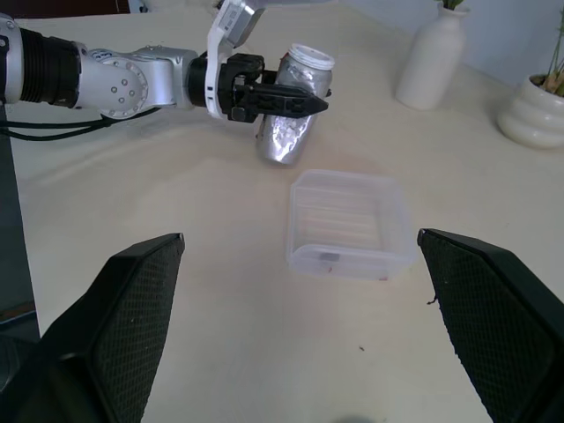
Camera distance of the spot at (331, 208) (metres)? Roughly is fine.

Roughly 0.37 m

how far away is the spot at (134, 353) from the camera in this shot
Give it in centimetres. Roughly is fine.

Roughly 7 cm

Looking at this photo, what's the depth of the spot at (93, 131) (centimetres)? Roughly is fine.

Roughly 42 cm

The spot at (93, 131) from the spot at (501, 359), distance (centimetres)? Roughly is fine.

Roughly 46 cm

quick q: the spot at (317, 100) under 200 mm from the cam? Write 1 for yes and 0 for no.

0

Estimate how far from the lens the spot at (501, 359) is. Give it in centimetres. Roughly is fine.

Roughly 7 cm

